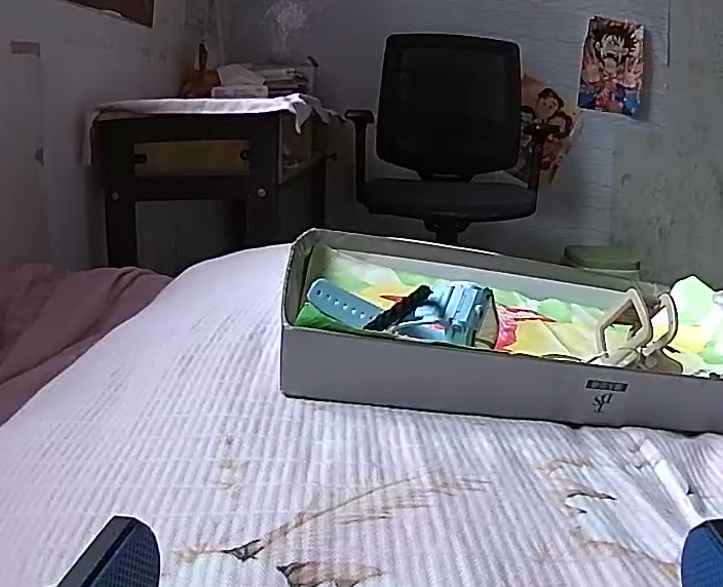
depth of the desk at (206,162)
No need to be exact. Answer 'null' if you can't see it.
116 cm
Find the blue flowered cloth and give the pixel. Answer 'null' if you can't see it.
null
What distance separates the black office chair from the camera? No need to be exact. Answer 'null' if you can't see it.
199 cm
Between the shallow white cardboard box at (535,393) and pixel (325,22), how far is it? No need to be exact. Answer 'null' if you can't see it.
212 cm
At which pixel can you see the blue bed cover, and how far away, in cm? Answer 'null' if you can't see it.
null
Estimate the camera's range to pixel (600,18). No need to be exact.
210 cm
